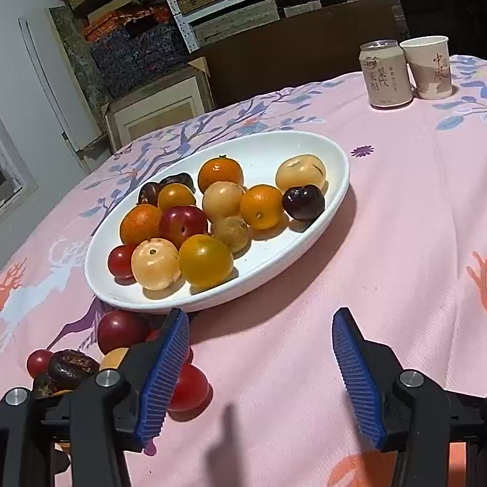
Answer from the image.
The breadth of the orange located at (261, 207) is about 1.3 inches.
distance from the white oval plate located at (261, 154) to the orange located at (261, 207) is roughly 5.6 inches
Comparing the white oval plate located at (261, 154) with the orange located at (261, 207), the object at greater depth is the white oval plate.
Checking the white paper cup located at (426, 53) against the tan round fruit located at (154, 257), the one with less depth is the tan round fruit.
